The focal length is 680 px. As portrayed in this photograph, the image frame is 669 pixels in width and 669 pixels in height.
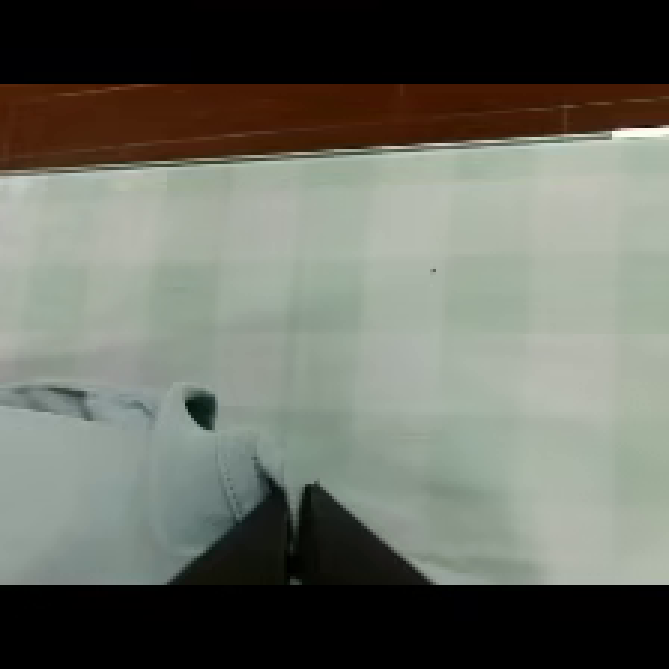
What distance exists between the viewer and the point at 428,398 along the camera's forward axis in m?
0.318

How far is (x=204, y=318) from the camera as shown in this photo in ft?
1.162

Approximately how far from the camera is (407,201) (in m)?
0.337

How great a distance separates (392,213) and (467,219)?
3.6cm

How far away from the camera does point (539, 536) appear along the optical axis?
0.970ft

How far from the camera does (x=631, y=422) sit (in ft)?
0.965

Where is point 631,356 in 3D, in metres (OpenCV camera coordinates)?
(0.148, -0.006, 0.299)

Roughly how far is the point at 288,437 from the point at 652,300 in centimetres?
17.4

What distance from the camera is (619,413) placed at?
296 mm

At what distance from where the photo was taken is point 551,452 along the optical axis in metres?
0.300

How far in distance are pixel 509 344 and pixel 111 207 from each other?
0.736ft

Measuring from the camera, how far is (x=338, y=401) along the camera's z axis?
1.077 feet

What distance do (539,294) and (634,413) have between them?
0.066 metres

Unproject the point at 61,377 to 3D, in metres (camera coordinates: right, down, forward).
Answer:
(-0.124, 0.003, 0.369)

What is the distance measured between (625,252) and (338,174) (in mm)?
140

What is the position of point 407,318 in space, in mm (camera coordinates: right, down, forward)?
(56, -26, 327)

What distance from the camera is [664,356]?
0.295 m

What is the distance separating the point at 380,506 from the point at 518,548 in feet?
0.202
